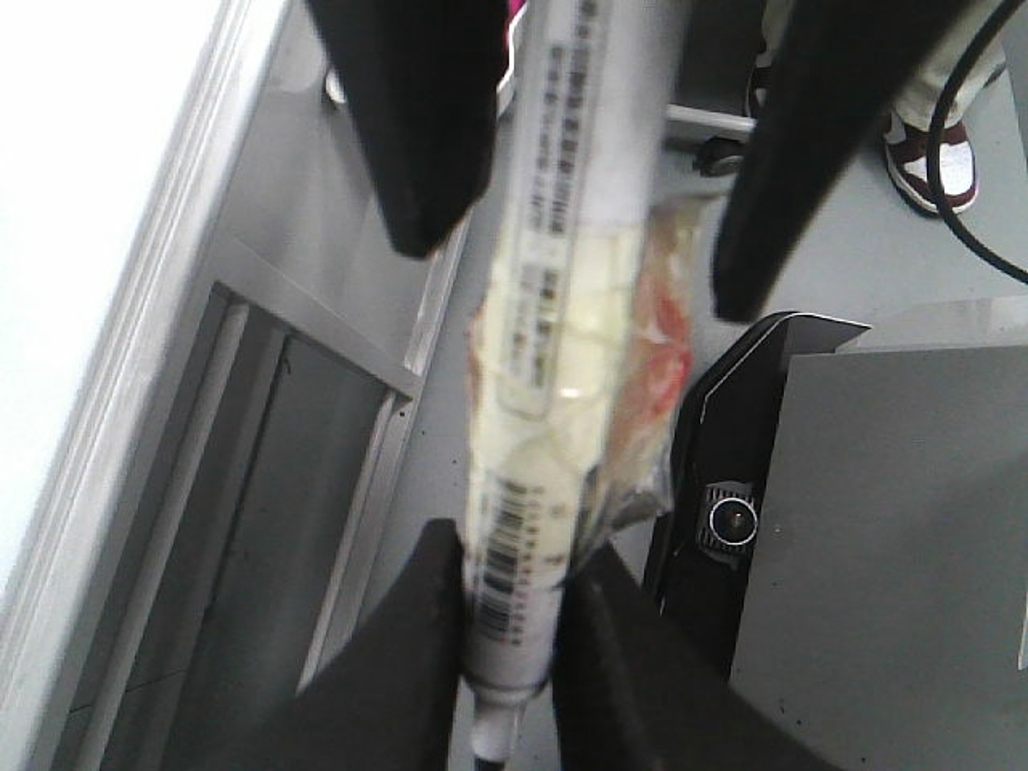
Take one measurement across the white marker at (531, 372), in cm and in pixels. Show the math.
Physical size ≈ 1.6 cm
Opposite edges: (474, 363), (617, 387)
Size in the image = √((617 − 474)² + (387 − 363)²) = 145 px
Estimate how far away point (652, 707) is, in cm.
7.0
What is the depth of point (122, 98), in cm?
22.7
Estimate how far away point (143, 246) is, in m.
0.234
